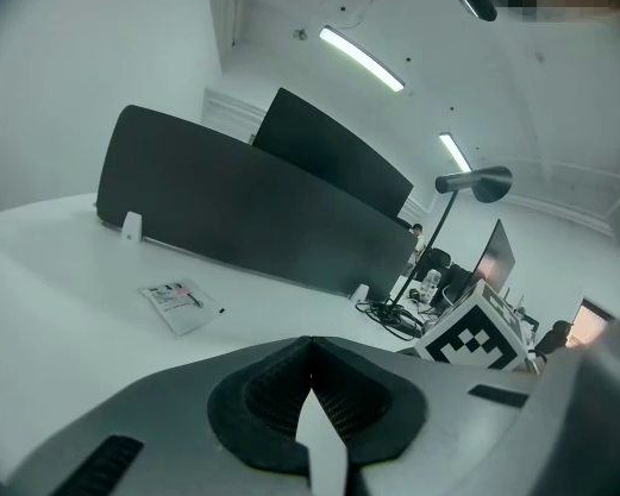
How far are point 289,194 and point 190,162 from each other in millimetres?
201

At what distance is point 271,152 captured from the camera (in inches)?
17.98

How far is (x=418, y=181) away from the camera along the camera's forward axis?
3709 mm

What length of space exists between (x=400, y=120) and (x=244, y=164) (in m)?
3.914

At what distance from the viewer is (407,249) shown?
510 mm

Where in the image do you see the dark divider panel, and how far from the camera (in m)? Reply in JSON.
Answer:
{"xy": [238, 213], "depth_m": 0.339}

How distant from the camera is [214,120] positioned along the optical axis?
256.0 cm

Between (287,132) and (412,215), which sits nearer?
(287,132)

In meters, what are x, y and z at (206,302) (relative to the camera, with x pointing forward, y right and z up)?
(0.242, -0.156, -0.082)

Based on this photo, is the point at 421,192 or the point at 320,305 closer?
the point at 320,305

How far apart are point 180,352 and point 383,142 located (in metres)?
4.158

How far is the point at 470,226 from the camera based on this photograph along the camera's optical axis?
10.346 ft

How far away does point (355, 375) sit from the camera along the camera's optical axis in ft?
0.224

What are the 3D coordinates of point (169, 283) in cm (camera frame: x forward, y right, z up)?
(23.1, -21.5, -5.5)

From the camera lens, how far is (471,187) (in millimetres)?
432

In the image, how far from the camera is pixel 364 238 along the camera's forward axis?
1.475 ft

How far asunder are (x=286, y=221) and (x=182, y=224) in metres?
0.212
